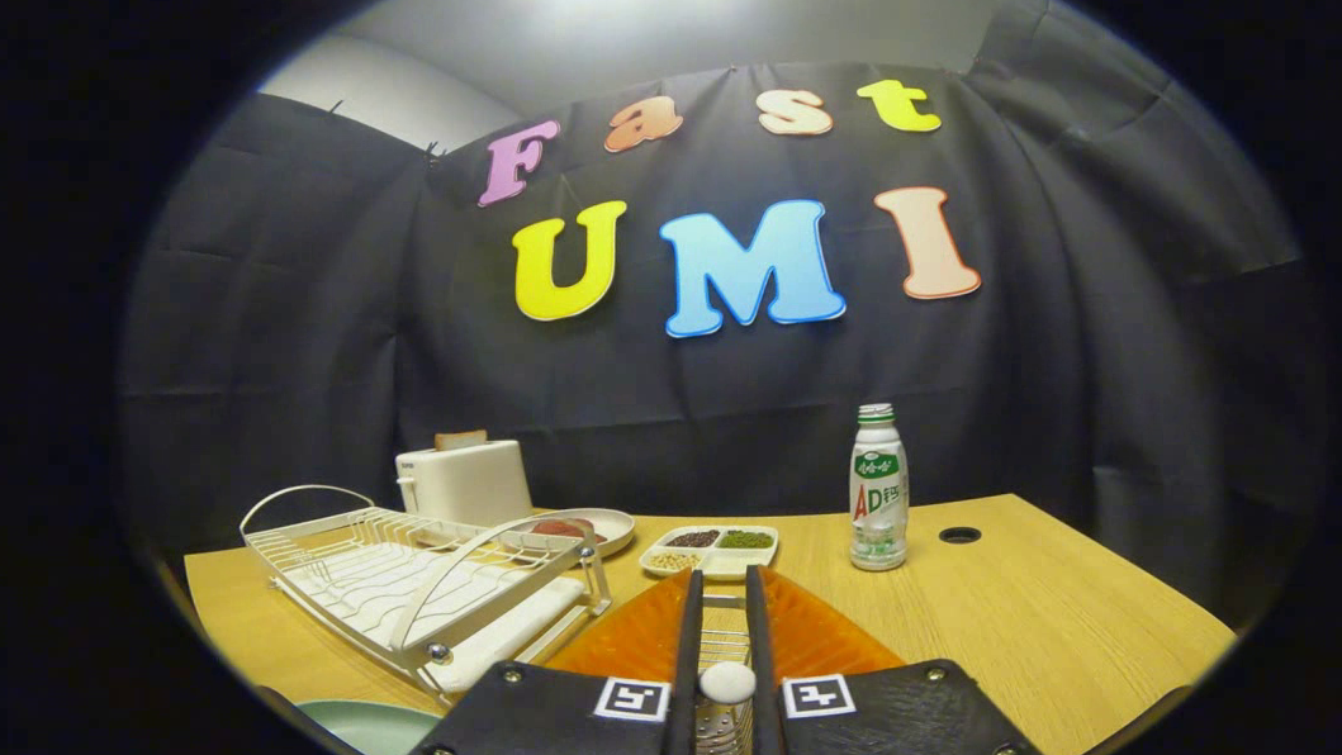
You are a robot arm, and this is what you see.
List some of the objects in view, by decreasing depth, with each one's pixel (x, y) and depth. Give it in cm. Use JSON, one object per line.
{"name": "colorful foam letter", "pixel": [518, 151], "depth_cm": 82.6}
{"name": "colorful foam letter", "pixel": [537, 295], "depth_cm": 80.5}
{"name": "colorful foam letter", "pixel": [651, 118], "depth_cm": 76.5}
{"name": "colorful foam letter", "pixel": [785, 246], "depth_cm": 71.7}
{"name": "colorful foam letter", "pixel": [783, 112], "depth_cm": 71.3}
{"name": "colorful foam letter", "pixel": [938, 270], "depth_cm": 66.5}
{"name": "white divided plate", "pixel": [613, 528], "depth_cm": 55.9}
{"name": "white toaster", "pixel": [484, 484], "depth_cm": 53.8}
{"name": "white divided plate", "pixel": [716, 565], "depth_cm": 40.4}
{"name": "white and green bottle", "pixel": [878, 474], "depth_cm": 36.6}

